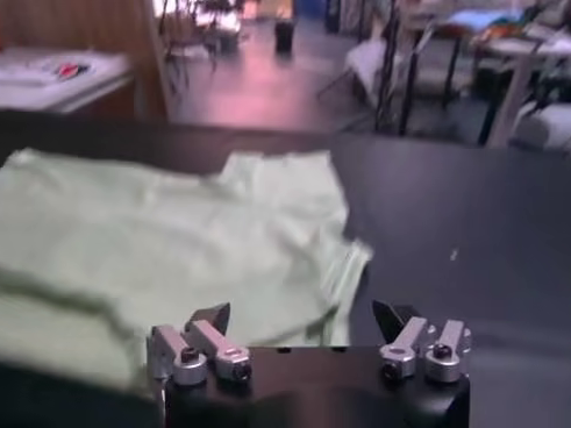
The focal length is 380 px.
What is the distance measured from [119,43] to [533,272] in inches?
59.38

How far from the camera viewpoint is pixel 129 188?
1.843 feet

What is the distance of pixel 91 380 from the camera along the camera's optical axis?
0.312 metres

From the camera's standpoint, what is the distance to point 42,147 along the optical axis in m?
0.709

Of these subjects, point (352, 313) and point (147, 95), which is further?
point (147, 95)

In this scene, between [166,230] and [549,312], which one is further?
[166,230]

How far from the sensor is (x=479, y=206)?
55.5 cm

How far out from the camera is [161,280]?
407mm

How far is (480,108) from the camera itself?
3.537 m

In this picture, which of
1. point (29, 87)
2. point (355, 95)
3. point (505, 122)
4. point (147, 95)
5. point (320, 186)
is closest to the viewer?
point (320, 186)

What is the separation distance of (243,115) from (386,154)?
2786 millimetres

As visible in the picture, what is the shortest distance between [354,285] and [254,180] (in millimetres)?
260

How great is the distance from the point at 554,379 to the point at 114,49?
5.215 feet

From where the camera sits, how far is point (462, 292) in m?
0.407

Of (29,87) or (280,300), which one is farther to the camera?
(29,87)

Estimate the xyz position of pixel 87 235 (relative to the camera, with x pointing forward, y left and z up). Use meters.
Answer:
(0.463, 0.241, -0.026)

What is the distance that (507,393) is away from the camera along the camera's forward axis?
1.013 feet

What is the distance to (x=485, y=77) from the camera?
3.469 m

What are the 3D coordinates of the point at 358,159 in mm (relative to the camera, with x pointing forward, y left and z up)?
(676, -129, 95)

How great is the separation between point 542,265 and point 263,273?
325 mm

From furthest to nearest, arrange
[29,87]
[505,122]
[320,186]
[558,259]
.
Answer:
[505,122]
[29,87]
[320,186]
[558,259]

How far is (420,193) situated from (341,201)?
0.425 feet

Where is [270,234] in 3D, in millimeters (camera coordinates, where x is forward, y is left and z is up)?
(486, 19, -26)
